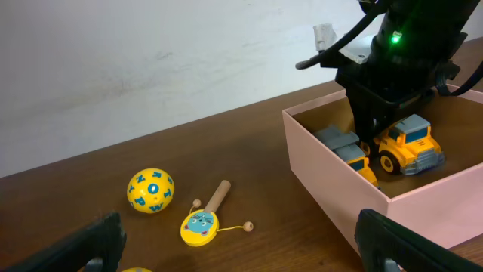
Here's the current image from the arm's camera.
For a 0.08 m opening, is the one-eyed yellow ball near (152, 184) narrow enough? Format: JSON
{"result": true}
How far is the one-eyed yellow ball near (152, 184) from me, looking through this camera, in m? Format: JSON
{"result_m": 0.331}
